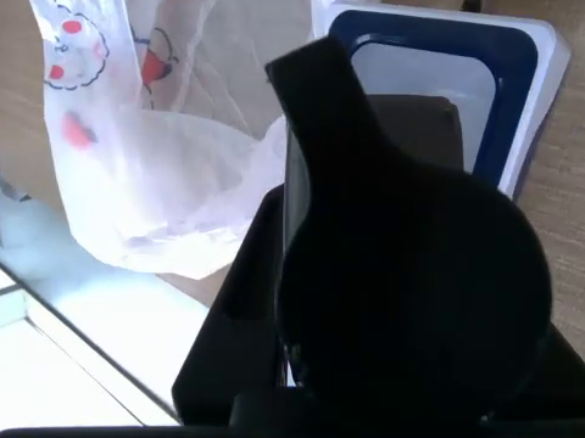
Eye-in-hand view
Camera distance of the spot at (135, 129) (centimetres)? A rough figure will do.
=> That's 31 cm.
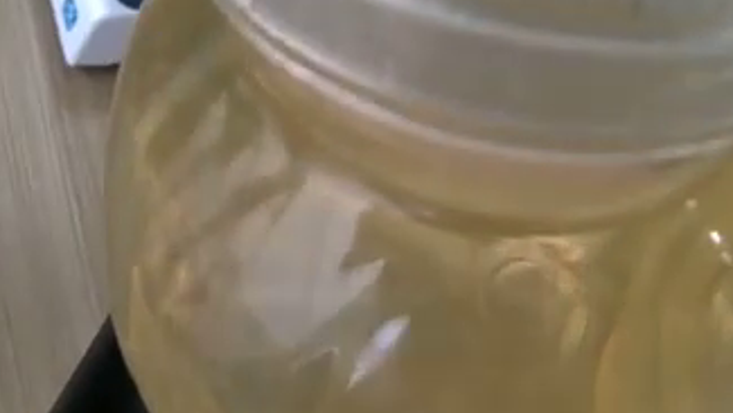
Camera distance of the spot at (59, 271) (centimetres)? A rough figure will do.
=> That's 39 cm.
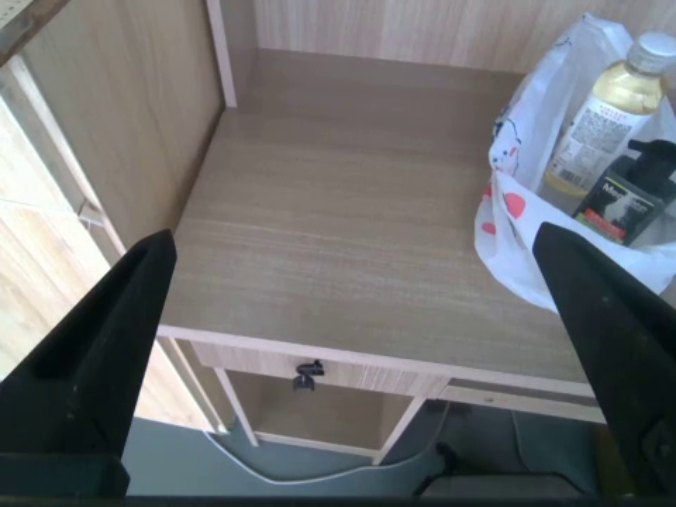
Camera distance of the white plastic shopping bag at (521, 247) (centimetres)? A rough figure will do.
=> That's 47 cm.
